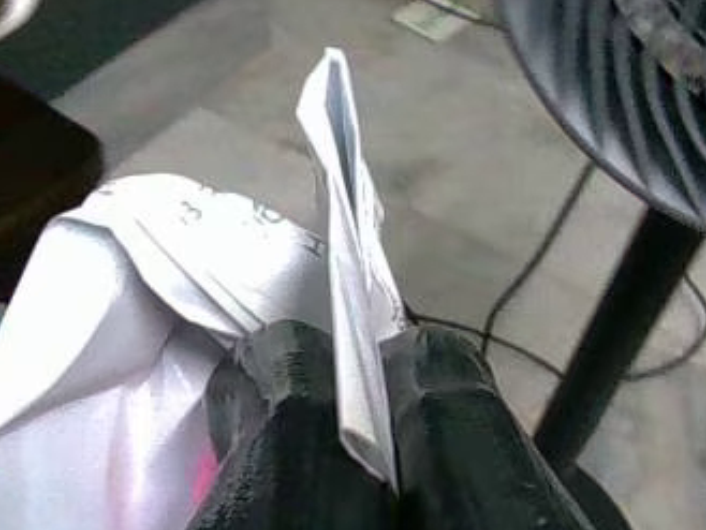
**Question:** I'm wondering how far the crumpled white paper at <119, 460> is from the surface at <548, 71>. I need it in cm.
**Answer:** 26.1

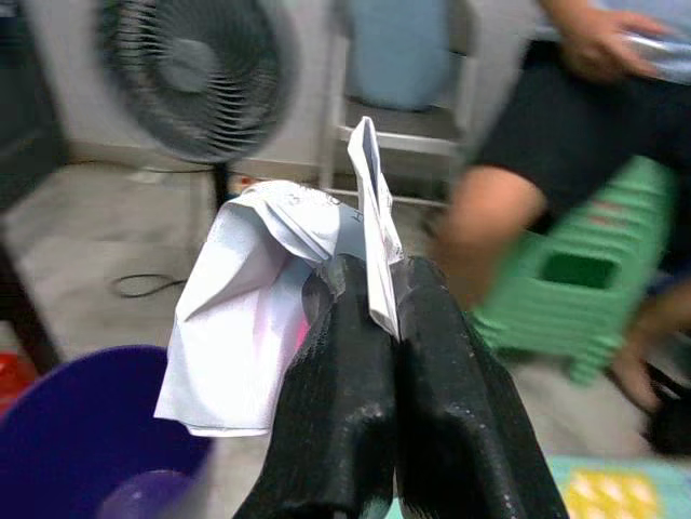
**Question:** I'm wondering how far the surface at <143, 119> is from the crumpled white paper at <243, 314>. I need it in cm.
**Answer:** 56.5

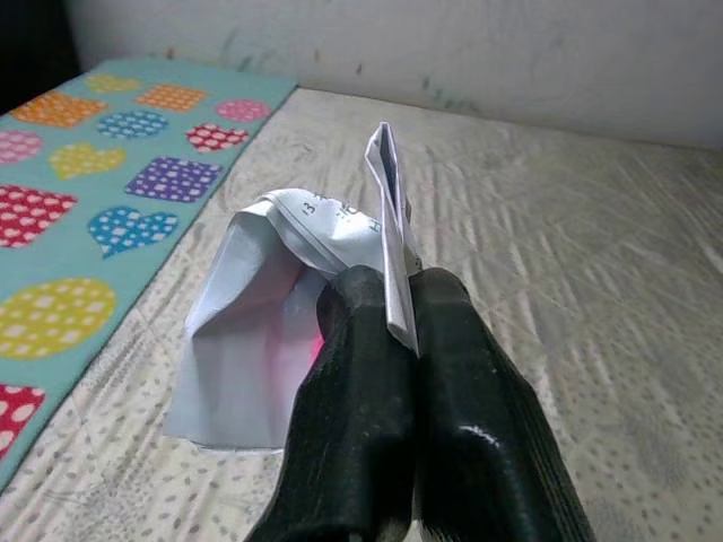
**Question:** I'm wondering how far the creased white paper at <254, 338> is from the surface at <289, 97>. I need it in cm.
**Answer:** 114.4

